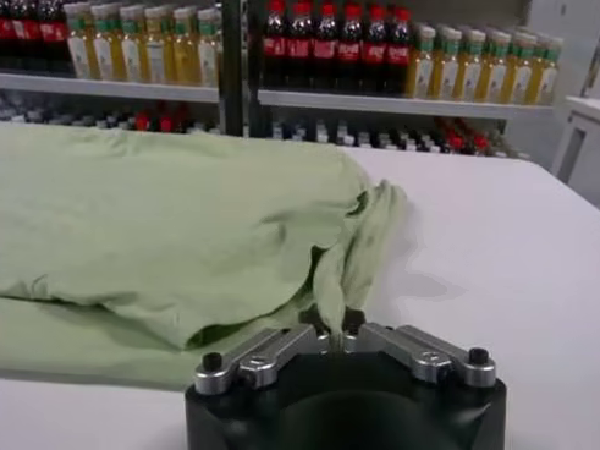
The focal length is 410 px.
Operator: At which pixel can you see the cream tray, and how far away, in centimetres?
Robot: no cream tray in view
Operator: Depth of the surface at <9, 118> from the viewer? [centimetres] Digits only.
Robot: 131.2
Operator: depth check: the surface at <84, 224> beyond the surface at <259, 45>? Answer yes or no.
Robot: no
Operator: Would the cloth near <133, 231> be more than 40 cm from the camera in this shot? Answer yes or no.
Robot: no
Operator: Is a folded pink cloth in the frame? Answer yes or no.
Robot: no
